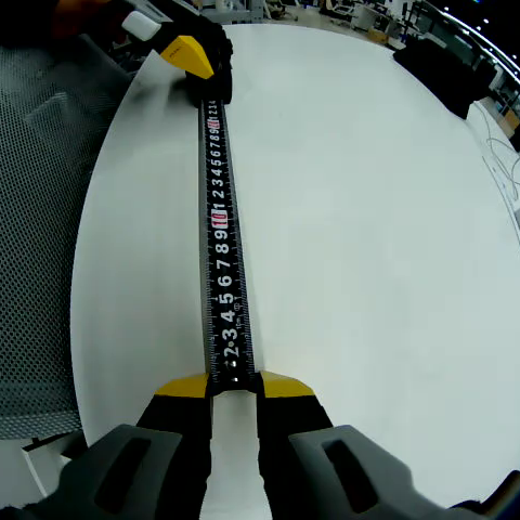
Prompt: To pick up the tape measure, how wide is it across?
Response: ~2.3 centimeters

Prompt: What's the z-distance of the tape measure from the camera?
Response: ~12.7 centimeters

